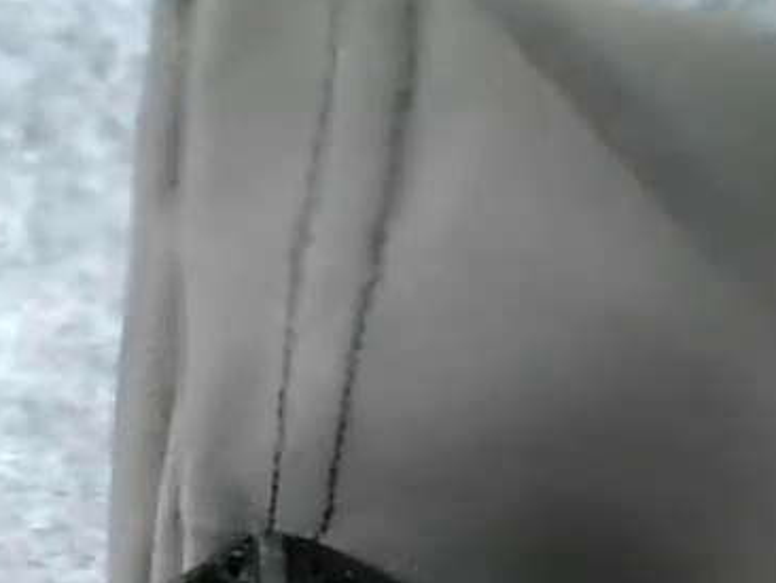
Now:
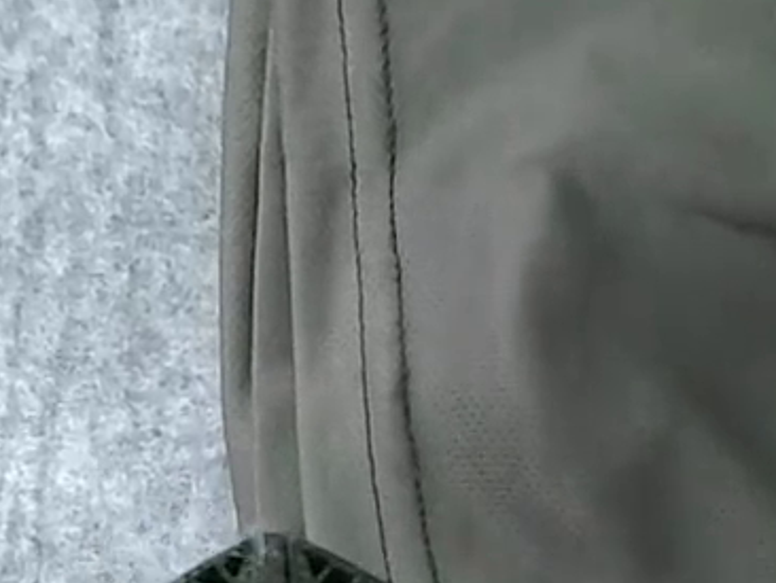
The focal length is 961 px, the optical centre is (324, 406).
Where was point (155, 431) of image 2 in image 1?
out of view
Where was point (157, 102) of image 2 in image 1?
[28, 414]
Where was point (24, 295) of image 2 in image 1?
out of view
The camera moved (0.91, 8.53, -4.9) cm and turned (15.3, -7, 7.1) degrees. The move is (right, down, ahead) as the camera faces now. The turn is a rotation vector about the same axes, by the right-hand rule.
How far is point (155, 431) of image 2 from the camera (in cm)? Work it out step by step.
In image 1: out of view, so can't triangulate
Depth ≈ 16.6 cm
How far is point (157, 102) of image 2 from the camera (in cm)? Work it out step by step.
In image 1: (28, 414)
Lens distortion: small
Corrected for the turn = (28, 414) rotated by (-15.3, 7, -7.1) degrees = (162, 703)
Parallax in y = 703 - 102 = 601 px
Pixels from centre = 703 - 406 = 297 px
Depth = (focal length * move down - pixels from centre * move ahead) / parallax = (961 * 8.53 - 297 * (-4.9)) / 601 = (8197.33 - (-1455.3)) / 601 = 9652.63 / 601 = 16.1 cm
